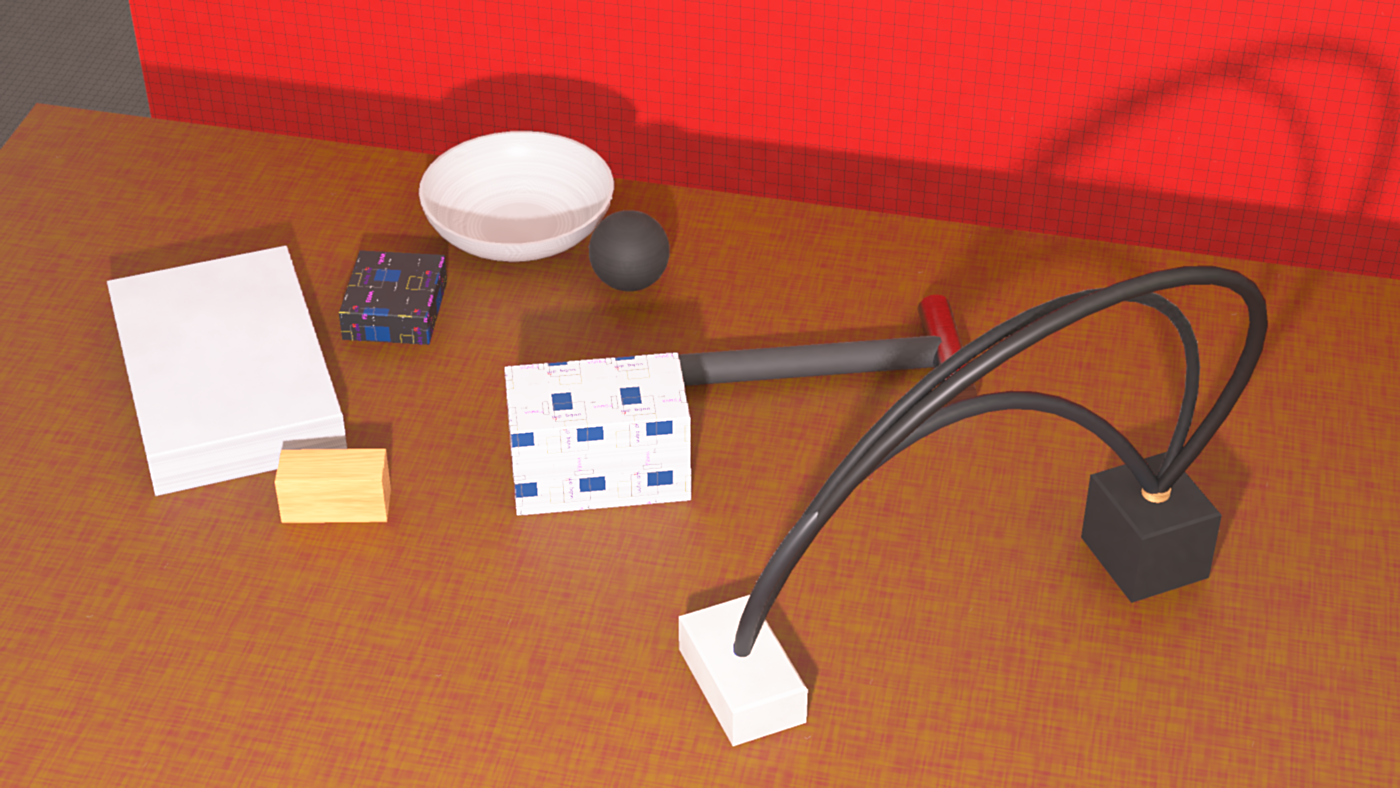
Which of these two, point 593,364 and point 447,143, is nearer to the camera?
point 593,364

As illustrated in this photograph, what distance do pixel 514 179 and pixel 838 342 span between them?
0.34 metres

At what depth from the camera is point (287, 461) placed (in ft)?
5.54

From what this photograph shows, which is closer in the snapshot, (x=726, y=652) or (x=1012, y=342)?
(x=1012, y=342)

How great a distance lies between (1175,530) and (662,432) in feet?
1.22

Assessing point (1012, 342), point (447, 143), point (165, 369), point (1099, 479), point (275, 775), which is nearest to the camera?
point (1012, 342)

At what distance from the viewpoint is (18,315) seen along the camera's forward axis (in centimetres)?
188.5

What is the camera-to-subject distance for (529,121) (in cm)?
229.5

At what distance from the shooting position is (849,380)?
5.977 feet

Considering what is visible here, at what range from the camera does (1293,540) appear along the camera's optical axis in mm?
1686

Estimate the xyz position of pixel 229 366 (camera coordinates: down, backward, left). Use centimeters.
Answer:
(-2.1, -177.3, 36.2)

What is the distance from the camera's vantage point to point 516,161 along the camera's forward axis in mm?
2009

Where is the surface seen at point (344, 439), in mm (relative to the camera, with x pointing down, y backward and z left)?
(35, -1748, 270)

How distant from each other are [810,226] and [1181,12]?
398 mm

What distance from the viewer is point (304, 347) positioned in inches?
70.49

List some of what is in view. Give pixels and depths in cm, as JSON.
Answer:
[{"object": "hammer", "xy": [836, 355], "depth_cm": 180.9}]

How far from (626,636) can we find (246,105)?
38.25 inches

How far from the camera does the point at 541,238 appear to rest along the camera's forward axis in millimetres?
1955
